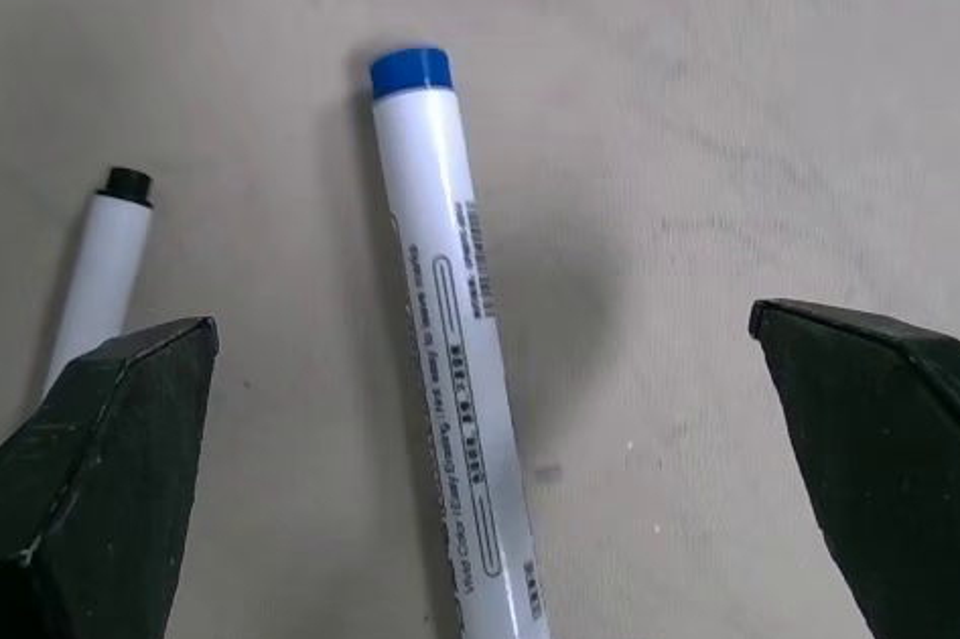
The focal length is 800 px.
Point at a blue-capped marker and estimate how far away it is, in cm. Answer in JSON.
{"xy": [455, 368], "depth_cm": 11.9}
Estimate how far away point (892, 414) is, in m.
0.076
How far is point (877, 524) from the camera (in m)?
0.078
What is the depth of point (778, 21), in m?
0.137
